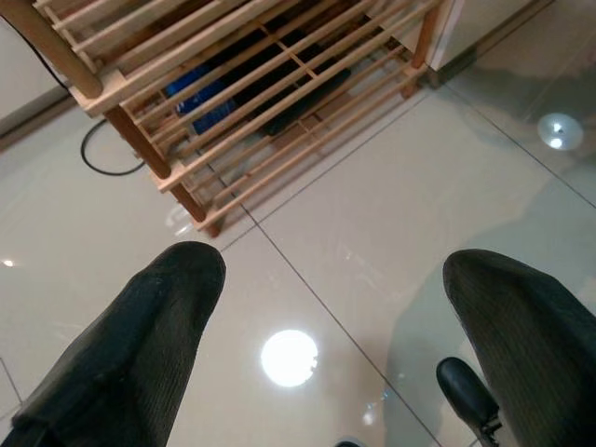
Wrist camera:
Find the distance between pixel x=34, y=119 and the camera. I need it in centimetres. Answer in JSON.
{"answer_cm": 88.6}
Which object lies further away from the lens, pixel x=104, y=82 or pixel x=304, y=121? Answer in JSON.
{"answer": "pixel x=304, y=121"}
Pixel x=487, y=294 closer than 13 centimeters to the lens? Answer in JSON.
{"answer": true}
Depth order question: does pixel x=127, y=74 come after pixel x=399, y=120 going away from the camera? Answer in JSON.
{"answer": false}
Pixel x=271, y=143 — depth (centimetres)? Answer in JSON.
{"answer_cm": 82.3}
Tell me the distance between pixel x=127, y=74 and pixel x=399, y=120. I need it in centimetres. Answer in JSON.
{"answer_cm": 62.8}
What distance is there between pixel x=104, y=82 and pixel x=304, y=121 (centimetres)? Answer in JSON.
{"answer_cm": 51.8}
